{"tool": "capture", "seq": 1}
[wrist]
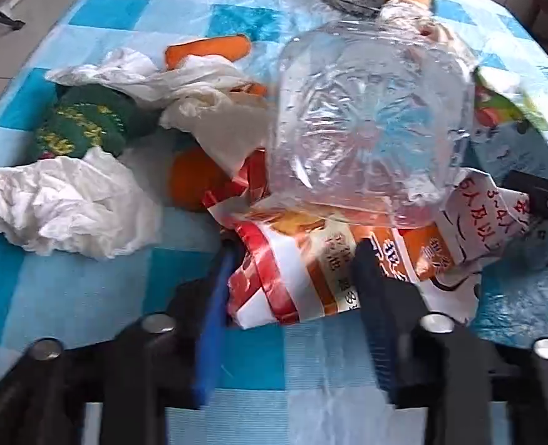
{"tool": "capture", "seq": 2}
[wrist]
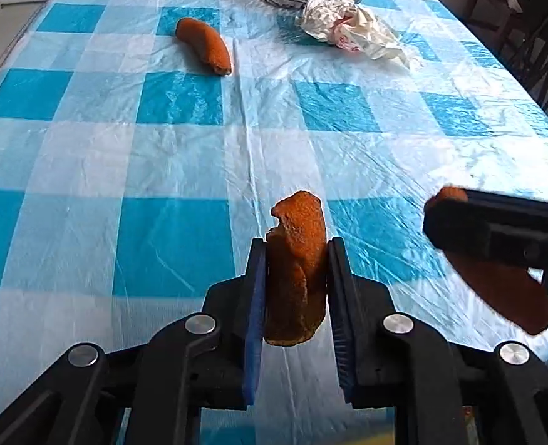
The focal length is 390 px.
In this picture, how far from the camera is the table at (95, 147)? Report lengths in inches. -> Around 7.7 inches
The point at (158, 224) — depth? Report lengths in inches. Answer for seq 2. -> Around 7.0 inches
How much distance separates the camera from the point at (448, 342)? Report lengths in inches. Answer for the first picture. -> Around 2.7 inches
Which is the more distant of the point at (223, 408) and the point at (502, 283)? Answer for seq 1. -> The point at (502, 283)
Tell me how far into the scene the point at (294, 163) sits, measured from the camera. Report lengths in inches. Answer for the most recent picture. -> Around 8.6 inches
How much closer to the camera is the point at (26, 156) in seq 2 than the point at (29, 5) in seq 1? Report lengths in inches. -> 24.1 inches
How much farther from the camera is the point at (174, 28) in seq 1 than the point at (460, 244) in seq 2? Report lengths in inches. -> 3.0 inches
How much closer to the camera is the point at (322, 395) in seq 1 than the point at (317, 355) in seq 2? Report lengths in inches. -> 1.7 inches
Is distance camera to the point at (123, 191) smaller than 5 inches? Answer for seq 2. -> Nope
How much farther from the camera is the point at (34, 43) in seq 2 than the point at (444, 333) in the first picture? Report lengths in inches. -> 6.6 inches
